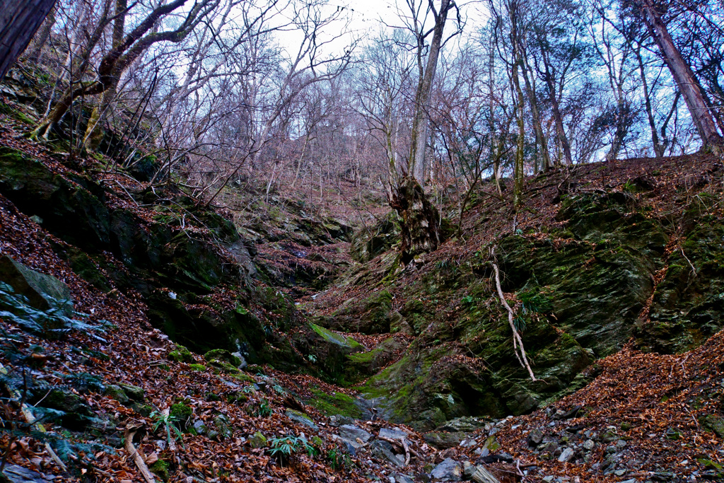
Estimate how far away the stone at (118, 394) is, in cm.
313.9
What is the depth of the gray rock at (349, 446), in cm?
535.9
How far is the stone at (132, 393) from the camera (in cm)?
332.6
